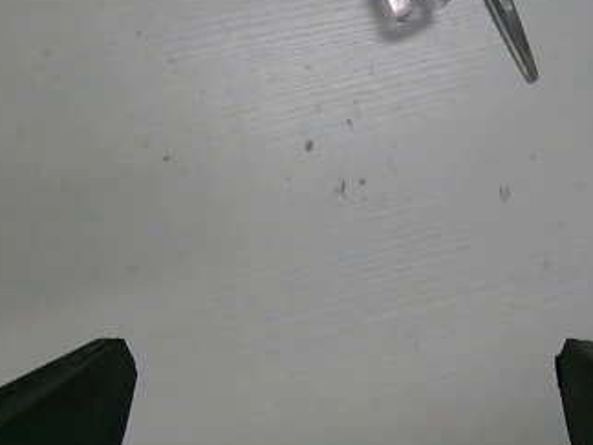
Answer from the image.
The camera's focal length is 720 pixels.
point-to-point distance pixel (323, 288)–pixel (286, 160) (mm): 67
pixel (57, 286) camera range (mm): 344
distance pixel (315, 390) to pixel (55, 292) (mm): 132
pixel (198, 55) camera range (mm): 367
